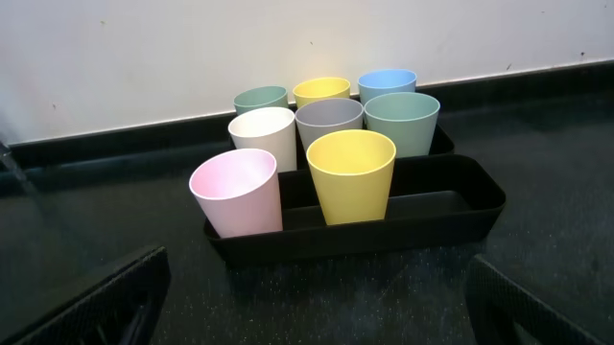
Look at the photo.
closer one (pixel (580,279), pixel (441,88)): pixel (580,279)
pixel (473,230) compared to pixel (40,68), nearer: pixel (473,230)
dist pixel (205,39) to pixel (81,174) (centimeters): 32.0
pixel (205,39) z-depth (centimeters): 49.3
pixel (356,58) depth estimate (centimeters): 51.3
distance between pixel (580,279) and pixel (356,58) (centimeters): 40.5
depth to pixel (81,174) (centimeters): 53.8
